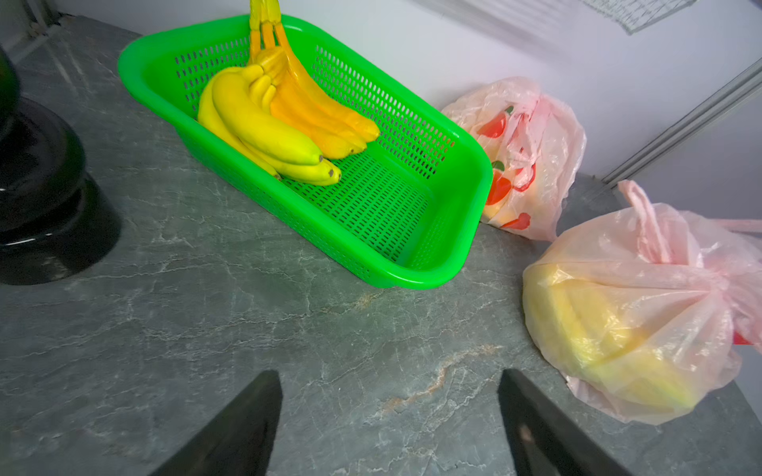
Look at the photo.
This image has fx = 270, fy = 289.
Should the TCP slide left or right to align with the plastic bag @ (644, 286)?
right
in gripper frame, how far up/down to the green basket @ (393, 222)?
down: 2.6 inches
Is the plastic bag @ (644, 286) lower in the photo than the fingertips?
no
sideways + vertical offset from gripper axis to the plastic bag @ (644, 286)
right: 11.5 inches, down: 3.8 inches
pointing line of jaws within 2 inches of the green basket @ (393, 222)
no
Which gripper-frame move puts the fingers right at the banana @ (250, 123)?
left: 5.0 inches, up: 2.4 inches, forward: 8.3 inches
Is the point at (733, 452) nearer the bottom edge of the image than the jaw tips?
yes
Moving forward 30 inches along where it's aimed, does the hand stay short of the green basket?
no
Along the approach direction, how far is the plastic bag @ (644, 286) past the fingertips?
7.1 inches
